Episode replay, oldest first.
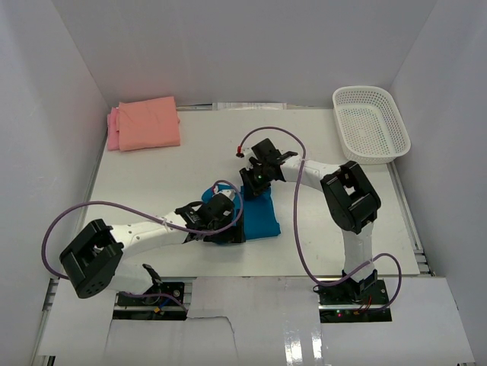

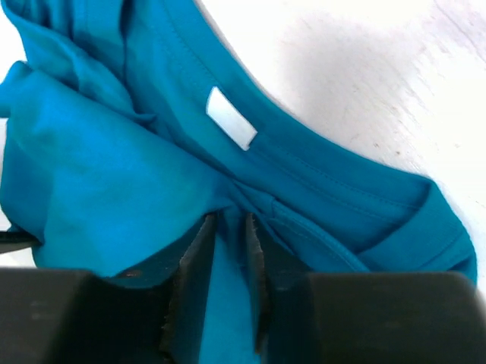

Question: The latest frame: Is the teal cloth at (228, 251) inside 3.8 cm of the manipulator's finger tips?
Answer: Yep

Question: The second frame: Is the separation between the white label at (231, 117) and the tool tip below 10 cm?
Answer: Yep

